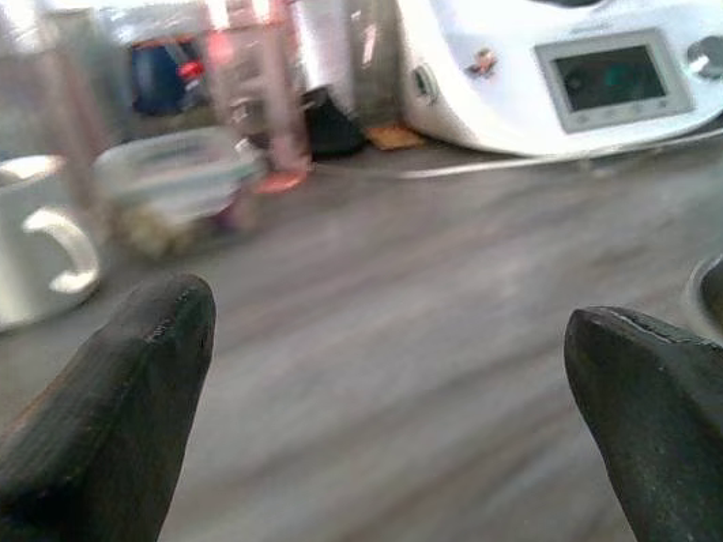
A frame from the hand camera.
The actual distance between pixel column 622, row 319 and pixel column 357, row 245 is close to 0.265 metres.
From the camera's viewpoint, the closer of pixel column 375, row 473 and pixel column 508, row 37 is pixel column 375, row 473.
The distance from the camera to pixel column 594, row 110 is 0.450 metres.
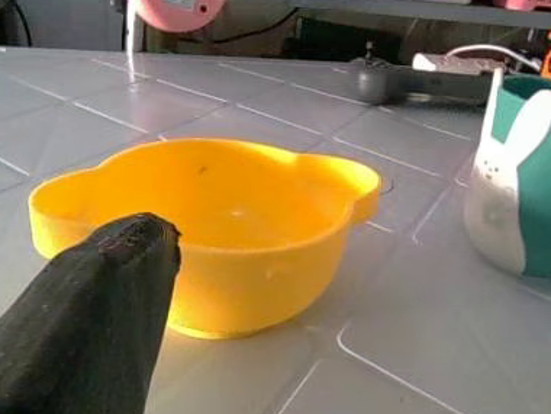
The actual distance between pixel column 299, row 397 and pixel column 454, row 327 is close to 0.088 metres.
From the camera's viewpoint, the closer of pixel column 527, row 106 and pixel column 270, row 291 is pixel column 270, row 291.
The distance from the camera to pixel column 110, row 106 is 0.513 metres.
